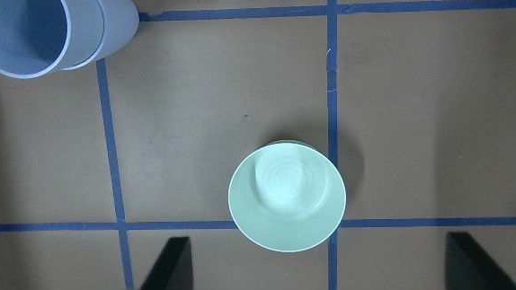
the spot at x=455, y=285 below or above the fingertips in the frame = Below.
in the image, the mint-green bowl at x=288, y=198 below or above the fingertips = Above.
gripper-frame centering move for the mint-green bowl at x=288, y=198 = 0.009 meters left, then 0.092 meters down.
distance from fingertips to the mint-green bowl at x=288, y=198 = 0.309 meters.
